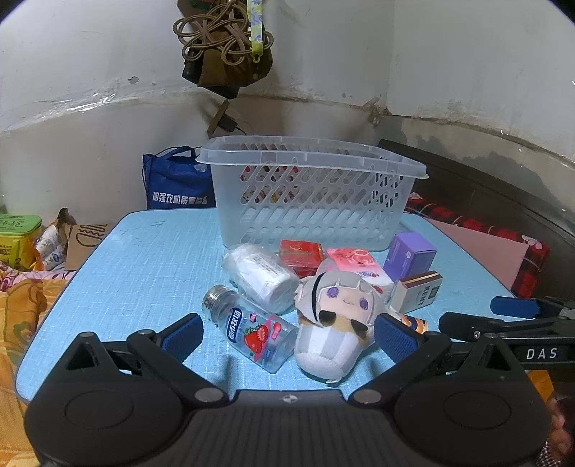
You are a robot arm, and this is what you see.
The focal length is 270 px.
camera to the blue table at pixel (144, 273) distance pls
It's roughly 27.6 cm from the lens.
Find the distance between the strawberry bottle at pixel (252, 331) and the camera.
It's 18.2 cm away.
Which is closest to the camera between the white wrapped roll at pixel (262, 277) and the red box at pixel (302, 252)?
The white wrapped roll is nearer.
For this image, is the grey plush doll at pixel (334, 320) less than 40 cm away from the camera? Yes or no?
Yes
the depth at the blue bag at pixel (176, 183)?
It's about 79.5 cm away.
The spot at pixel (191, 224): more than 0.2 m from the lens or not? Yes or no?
Yes
